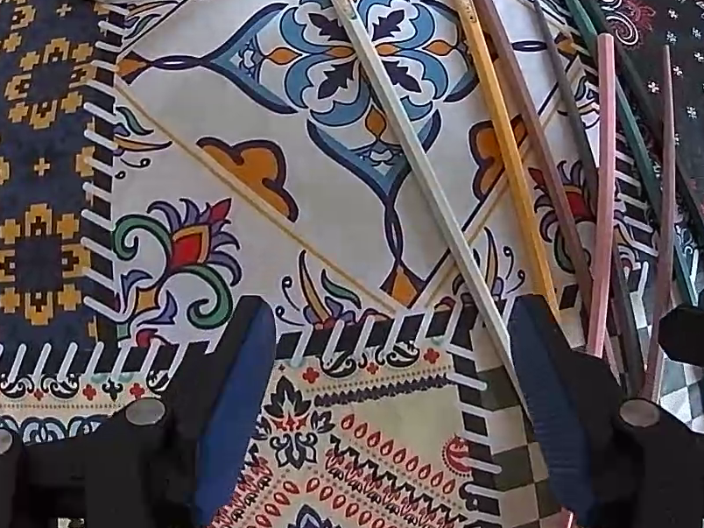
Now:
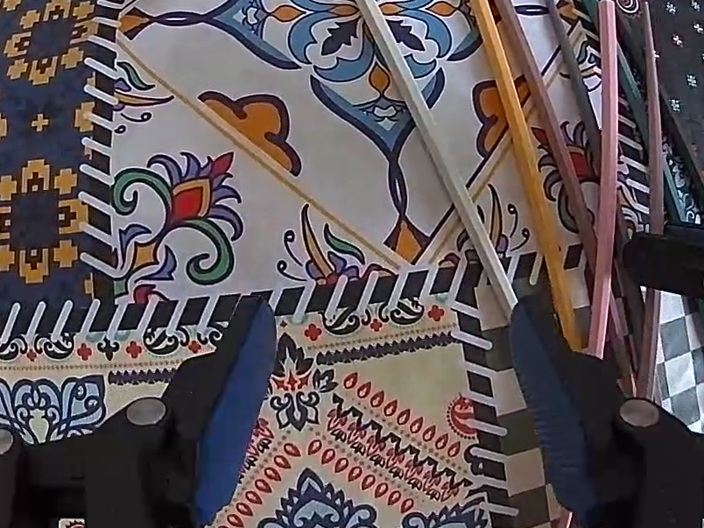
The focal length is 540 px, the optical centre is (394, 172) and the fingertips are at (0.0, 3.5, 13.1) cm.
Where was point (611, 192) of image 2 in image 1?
[608, 230]
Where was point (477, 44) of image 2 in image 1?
[474, 83]
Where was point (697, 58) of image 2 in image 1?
[697, 88]
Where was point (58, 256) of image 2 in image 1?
[62, 300]
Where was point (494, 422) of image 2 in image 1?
[488, 460]
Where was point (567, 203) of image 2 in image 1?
[563, 244]
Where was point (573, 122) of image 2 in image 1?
[571, 161]
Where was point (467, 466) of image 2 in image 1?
[461, 502]
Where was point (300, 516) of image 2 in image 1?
out of view
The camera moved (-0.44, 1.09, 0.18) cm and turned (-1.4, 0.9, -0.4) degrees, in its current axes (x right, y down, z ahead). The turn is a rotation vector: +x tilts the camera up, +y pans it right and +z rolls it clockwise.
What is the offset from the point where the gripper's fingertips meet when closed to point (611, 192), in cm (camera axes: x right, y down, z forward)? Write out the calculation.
Match in image 1: (608, 230)
Lens distortion: too large to triangulate
Depth ≈ 19.1 cm
Right of the camera ≈ 8.2 cm
Down from the camera ≈ 0.7 cm
From the fingertips = (right, down, depth) - fingertips = (8.2, 0.7, 19.1) - (0.0, 3.5, 13.1) = (8.2, -2.8, 6.0) cm
If I closed now, would that point be between the fingertips? no
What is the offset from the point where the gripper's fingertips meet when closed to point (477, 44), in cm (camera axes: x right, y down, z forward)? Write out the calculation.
Match in image 1: (474, 83)
Lens distortion: too large to triangulate
Depth ≈ 21.0 cm
Right of the camera = (x - centre x) × depth / focal length = (477 - 394) × 21.0 / 540 = 3.2 cm
Down from the camera = (y - centre y) × depth / focal length = (44 - 172) × 21.0 / 540 = -5.0 cm
From the fingertips = (right, down, depth) - fingertips = (3.2, -5.0, 21.0) - (0.0, 3.5, 13.1) = (3.2, -8.5, 7.9) cm
If I closed now, would that point be between the fingertips? no
